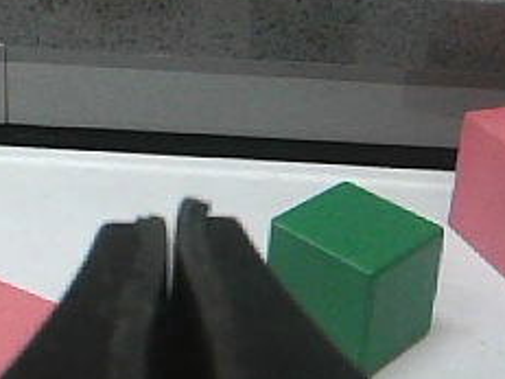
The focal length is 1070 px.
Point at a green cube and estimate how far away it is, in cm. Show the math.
Location: (353, 255)
Edges: (312, 198), (427, 332)
Size in the image = √((427 − 312)² + (332 − 198)²) = 177 px
True size ≈ 6.9 cm
Depth = focal length × true size / size in the image = 1070 × 6.9 / 177 = 41.7 cm
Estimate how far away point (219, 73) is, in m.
0.553
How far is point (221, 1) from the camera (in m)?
0.529
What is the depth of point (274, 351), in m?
0.089
